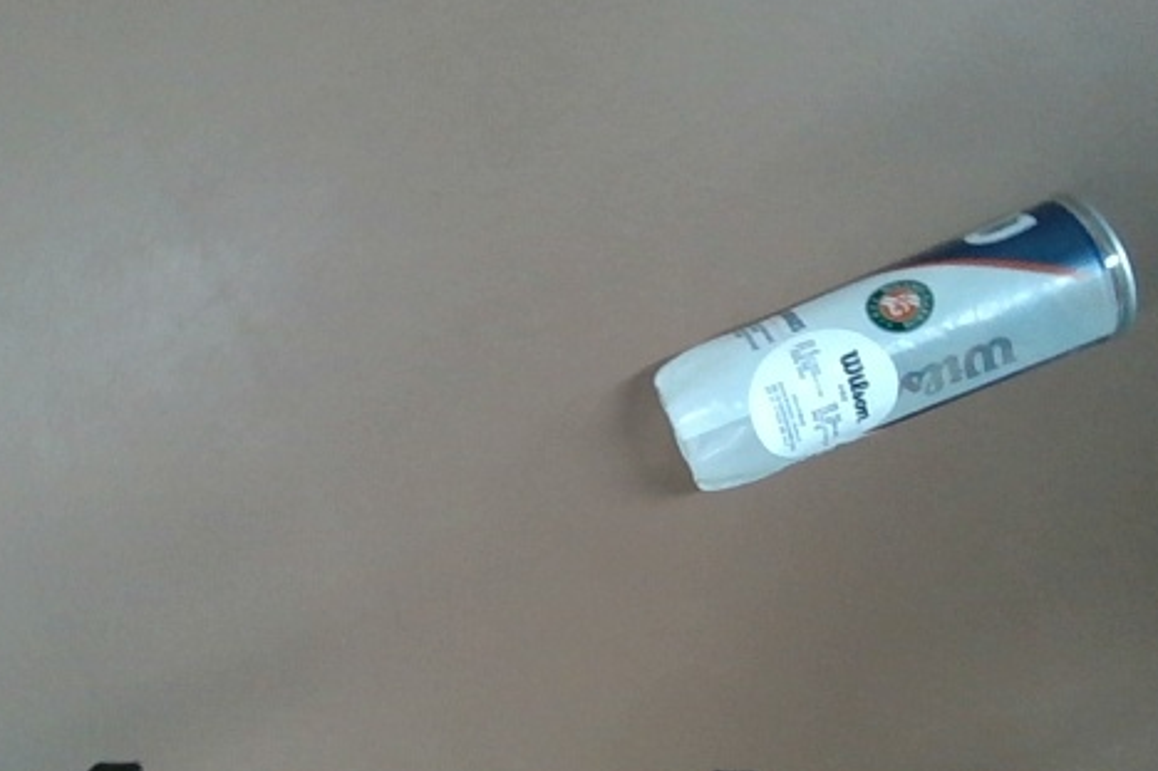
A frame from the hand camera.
check: width of the can < 5.5 cm? (Y/N)
N
What would a ruler say the can is, lengthwise? No need to be exact. Tell me briefly.
It measures roughly 21 cm.
